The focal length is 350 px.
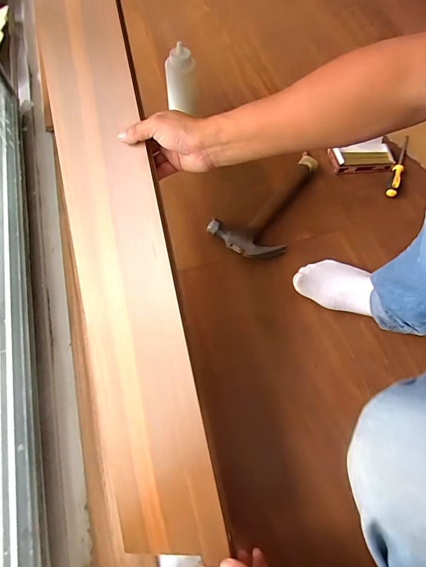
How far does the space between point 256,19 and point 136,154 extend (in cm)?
74.6

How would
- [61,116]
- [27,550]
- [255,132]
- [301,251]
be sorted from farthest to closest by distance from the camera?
1. [301,251]
2. [61,116]
3. [27,550]
4. [255,132]

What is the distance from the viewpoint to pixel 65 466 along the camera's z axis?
21.23 inches

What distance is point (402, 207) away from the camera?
0.724m

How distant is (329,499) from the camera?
52.5 centimetres

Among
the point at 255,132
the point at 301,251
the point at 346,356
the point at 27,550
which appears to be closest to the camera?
the point at 255,132

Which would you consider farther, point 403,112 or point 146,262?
point 146,262

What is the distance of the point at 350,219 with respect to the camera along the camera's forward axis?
0.715 meters

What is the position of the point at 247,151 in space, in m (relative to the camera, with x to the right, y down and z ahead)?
(0.044, -0.168, 0.433)

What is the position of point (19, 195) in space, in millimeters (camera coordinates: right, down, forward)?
(-371, -171, 669)

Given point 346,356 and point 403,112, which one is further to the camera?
point 346,356

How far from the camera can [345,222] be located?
2.335 ft

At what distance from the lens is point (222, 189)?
706 millimetres

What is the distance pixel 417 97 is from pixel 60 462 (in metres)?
0.648

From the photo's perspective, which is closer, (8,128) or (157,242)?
(157,242)

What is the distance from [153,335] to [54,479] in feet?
0.852

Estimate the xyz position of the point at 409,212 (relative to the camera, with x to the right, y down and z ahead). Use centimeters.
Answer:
(41.1, -15.1, 71.5)

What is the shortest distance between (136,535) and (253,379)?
25.6cm

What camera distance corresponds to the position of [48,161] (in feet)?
2.518

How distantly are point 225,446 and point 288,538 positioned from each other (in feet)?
0.462

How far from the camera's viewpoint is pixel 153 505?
46.8cm

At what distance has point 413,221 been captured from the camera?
70.1 centimetres

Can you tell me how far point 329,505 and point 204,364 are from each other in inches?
10.41
